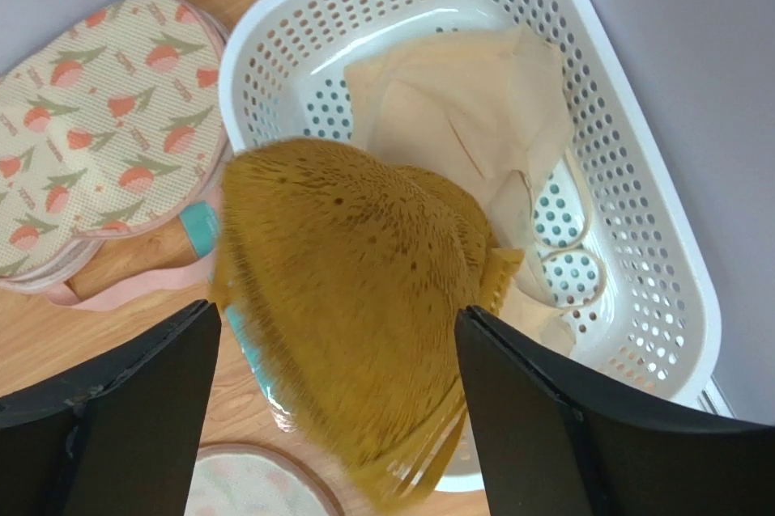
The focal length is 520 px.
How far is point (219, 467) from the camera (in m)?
0.46
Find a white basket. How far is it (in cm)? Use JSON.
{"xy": [356, 6], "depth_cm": 37.9}
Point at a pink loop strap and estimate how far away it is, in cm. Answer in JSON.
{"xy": [172, 278], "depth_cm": 44.7}
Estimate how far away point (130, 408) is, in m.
0.09
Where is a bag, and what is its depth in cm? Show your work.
Position in the image: (79, 149)
Edges: (47, 297), (92, 14)
Apparent size = sqrt((92 - 47)**2 + (297 - 14)**2) = 287 px
Real size ~ 24.7 cm
Distance from the camera = focal length * real size / apparent size = 520 * 24.7 / 287 = 44.8 cm
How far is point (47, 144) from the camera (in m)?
0.43
